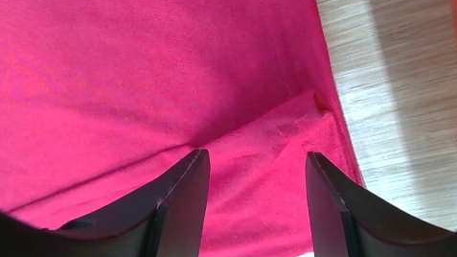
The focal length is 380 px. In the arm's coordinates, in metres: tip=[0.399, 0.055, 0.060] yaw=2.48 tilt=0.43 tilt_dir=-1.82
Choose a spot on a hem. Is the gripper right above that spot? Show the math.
Hem: pixel (270, 143)
Going straight down, the gripper lands at: (268, 121)
Gap right in the image ~ 0.002 m
Gap up in the image ~ -0.010 m
Image right, in the arm's axes = (cos(yaw), sin(yaw)) = (cos(2.48), sin(2.48)) = (-0.789, 0.614)
Image up, in the arm's axes = (-sin(yaw), cos(yaw)) = (-0.614, -0.789)
Move = gap right * image right + gap up * image up = 0.002 * (-0.789, 0.614) + (-0.010) * (-0.614, -0.789) = (0.005, 0.009) m
New position = tip + move = (0.399, 0.055) + (0.005, 0.009) = (0.404, 0.064) m
Length of the move = sqrt(0.005**2 + 0.009**2) = 0.010 m
Lined up (within 0.02 m)? 0.010 < 0.02, so yes
